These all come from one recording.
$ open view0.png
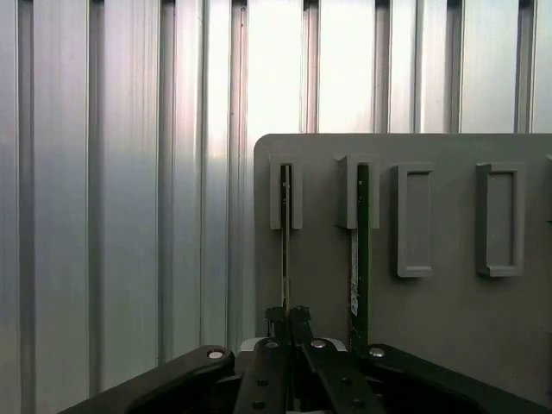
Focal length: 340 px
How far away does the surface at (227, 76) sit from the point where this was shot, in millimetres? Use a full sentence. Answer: The surface at (227, 76) lies at roughly 190 mm from the camera.
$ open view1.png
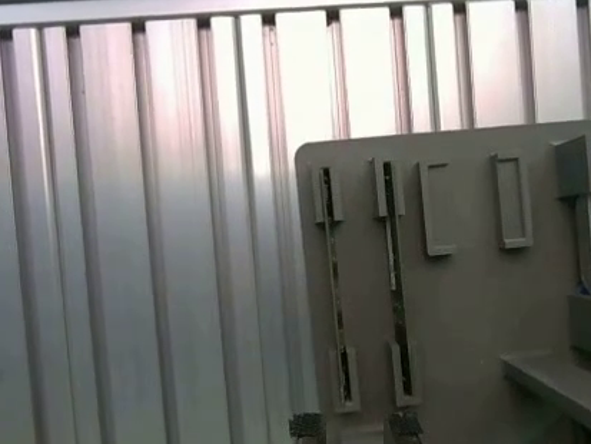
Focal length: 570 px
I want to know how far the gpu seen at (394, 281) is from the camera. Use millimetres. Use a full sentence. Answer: Along the camera's viewing axis, the gpu seen at (394, 281) is 331 mm out.
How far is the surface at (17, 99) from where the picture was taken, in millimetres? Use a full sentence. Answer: Measured from the camera, the surface at (17, 99) is 362 mm away.
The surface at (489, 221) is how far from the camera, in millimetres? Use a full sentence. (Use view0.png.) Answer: From the lens, the surface at (489, 221) is about 174 mm away.
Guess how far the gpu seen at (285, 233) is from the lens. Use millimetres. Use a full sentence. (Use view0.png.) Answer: Measured from the camera, the gpu seen at (285, 233) is 165 mm away.
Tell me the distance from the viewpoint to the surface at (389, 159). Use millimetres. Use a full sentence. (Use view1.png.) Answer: The picture puts the surface at (389, 159) at a depth of 319 mm.
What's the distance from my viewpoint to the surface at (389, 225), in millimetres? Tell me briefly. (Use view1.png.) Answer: The depth of the surface at (389, 225) is 329 mm.
